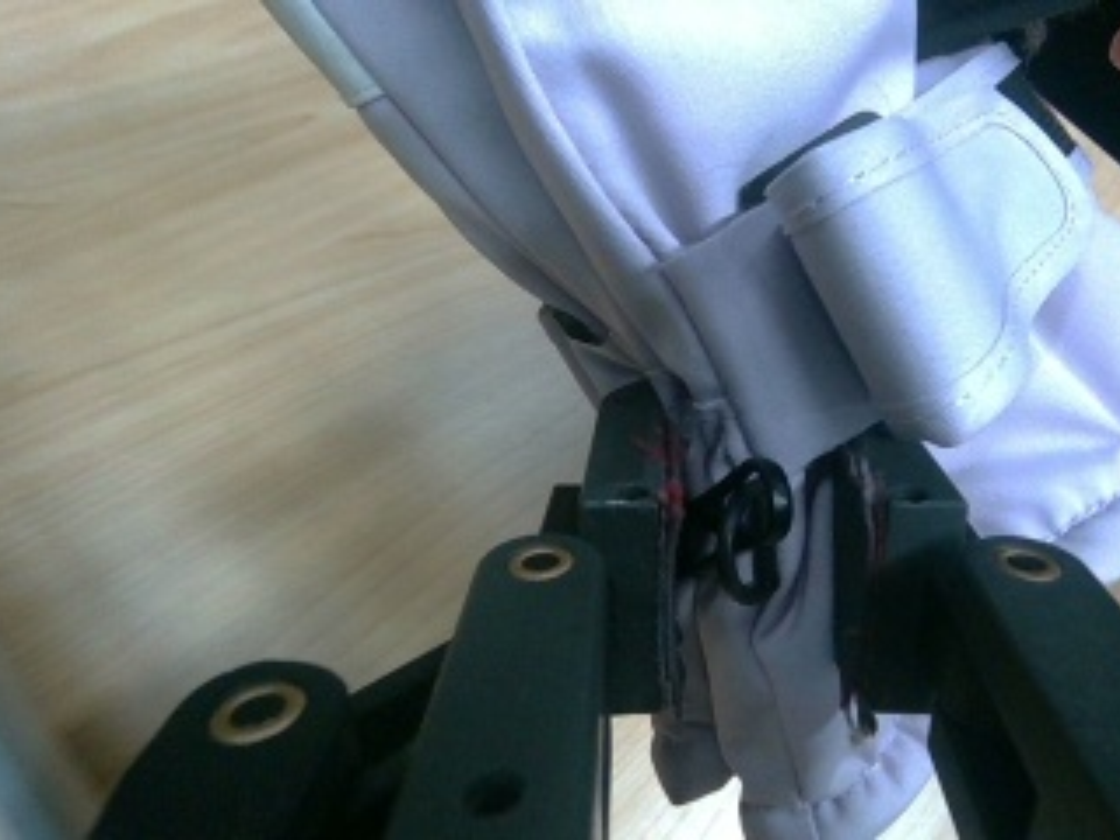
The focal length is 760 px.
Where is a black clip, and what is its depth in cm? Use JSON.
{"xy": [736, 516], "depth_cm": 8.9}
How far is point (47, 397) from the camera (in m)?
0.212
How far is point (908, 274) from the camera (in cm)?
7.7
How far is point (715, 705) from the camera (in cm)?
9.5
